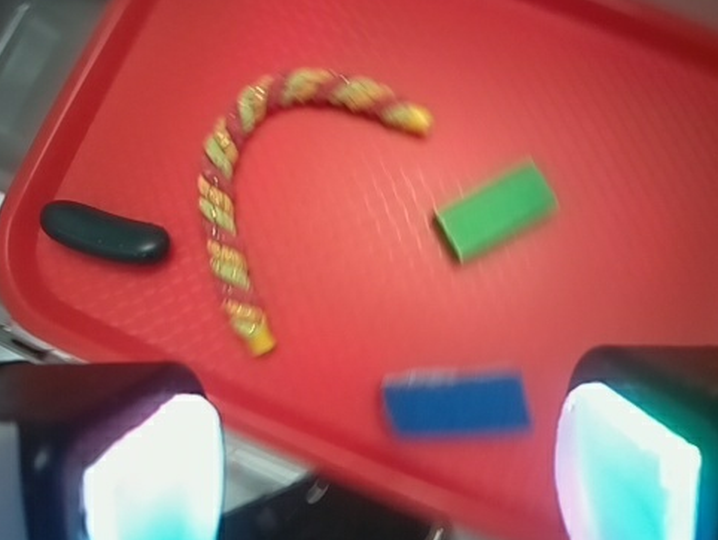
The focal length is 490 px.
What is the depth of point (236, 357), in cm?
25.8
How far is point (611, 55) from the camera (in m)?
0.290
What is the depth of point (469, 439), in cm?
24.8
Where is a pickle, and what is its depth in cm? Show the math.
Location: (103, 234)
Opposite edges: (97, 256), (110, 213)
Size in pixels = √((110 − 97)² + (256 − 213)²) = 45 px
True size ≈ 2.4 cm
Depth = focal length × true size ÷ size in pixels = 490 × 2.4 ÷ 45 = 26.1 cm
